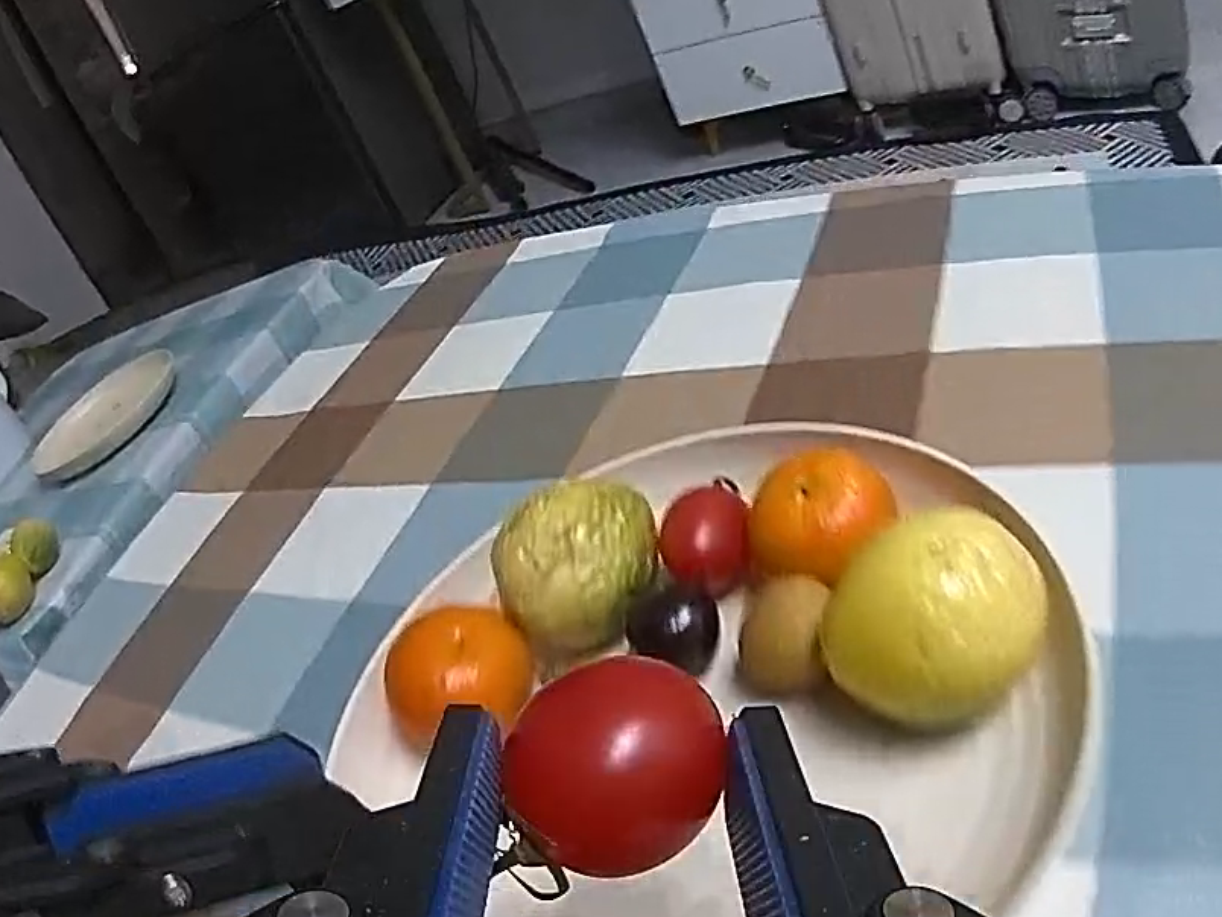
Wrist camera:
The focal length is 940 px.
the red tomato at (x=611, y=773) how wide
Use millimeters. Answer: 31 mm or so.
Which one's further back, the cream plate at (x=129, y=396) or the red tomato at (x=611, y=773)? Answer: The more distant is the cream plate.
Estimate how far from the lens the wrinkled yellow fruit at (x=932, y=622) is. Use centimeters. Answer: The depth is 22 cm.
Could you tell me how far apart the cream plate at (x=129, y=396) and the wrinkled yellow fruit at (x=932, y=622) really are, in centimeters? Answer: 109 cm or so.
